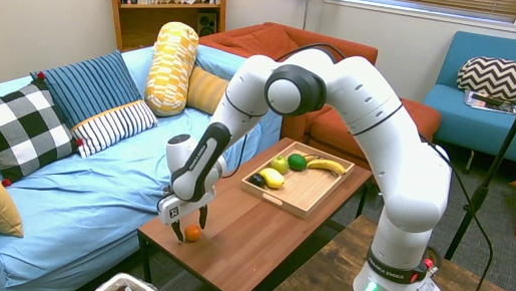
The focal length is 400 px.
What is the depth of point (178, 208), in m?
1.201
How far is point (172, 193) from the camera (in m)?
1.182
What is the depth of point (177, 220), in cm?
122.6
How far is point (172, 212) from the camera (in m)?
1.191
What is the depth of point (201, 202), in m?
1.255
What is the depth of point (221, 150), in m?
0.954
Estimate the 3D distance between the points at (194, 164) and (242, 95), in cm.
21.1
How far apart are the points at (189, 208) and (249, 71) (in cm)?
50.5
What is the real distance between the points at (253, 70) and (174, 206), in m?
0.496
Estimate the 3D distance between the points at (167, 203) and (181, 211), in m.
0.064
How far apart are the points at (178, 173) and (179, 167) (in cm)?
9.3
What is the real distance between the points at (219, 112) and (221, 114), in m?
0.009
